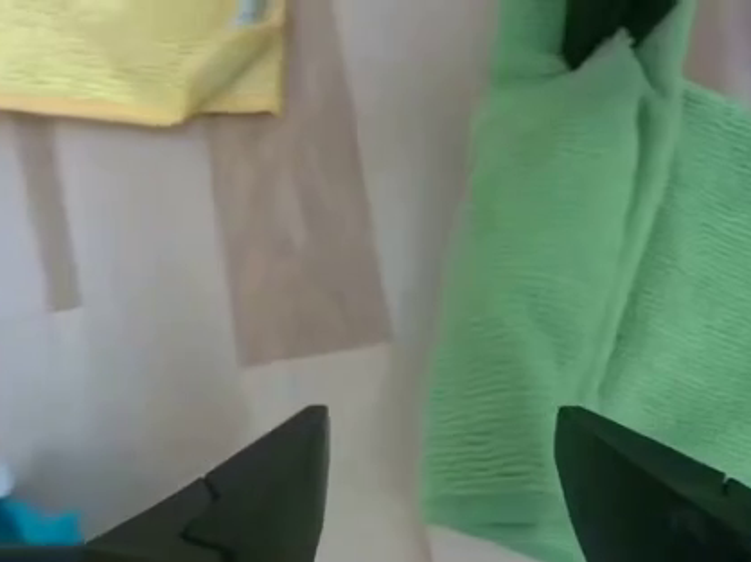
Do we move right or left to line up with the yellow towel at (141,61)?
Options: right | left
left
left or right to line up w/ the green towel at (683,243)?
Options: right | left
right
Would the jaws have to travel up or down in the wrist-cam image to be aimed directly at the green towel at (683,243)?
Options: down | up
up
up or down, tool frame, gripper line to the yellow towel at (141,61), how far
Options: 6.9 cm down | 6.9 cm up
6.9 cm up
how far ahead of the gripper tips is the green towel at (683,243) along its axis
Options: 6.4 cm | 9.4 cm
9.4 cm
How much farther forward along the approach axis is the yellow towel at (141,61) than the fingertips?
Options: 9.6 cm | 2.7 cm | 1.4 cm | 5.1 cm
9.6 cm
